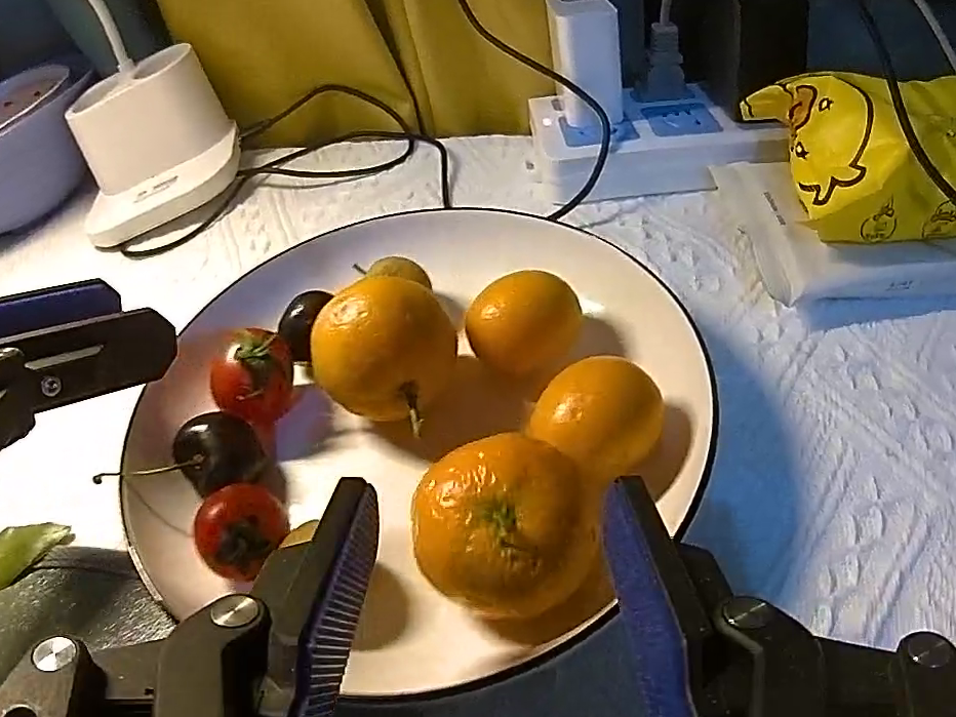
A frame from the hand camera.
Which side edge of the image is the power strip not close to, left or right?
Left
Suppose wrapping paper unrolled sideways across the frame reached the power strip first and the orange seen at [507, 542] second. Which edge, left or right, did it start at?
Right
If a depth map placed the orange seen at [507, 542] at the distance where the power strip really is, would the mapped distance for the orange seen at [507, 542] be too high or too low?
Too high
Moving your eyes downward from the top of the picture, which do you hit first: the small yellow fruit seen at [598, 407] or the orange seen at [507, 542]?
The small yellow fruit
